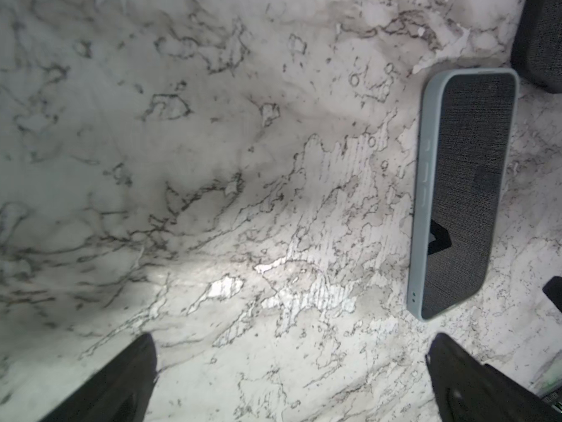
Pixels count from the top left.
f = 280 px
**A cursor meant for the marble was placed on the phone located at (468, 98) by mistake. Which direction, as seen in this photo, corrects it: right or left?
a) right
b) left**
b

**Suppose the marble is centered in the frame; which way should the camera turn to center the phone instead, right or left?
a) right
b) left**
a

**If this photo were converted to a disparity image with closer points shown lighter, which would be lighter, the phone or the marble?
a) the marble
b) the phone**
a

